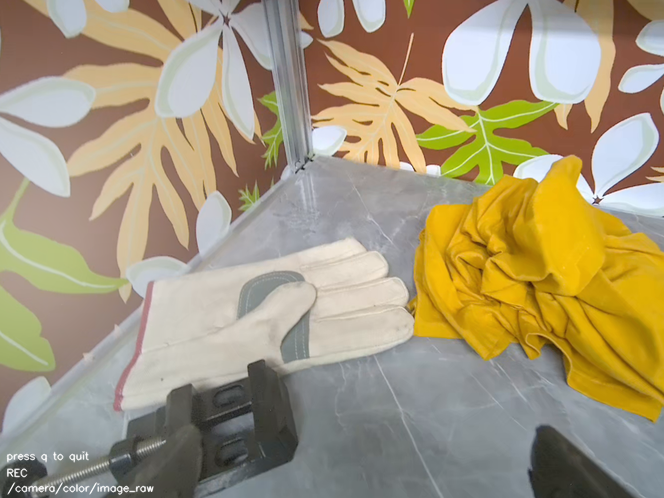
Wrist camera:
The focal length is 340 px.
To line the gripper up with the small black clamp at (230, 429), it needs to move 96 mm to the left.
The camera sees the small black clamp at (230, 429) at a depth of 244 mm.
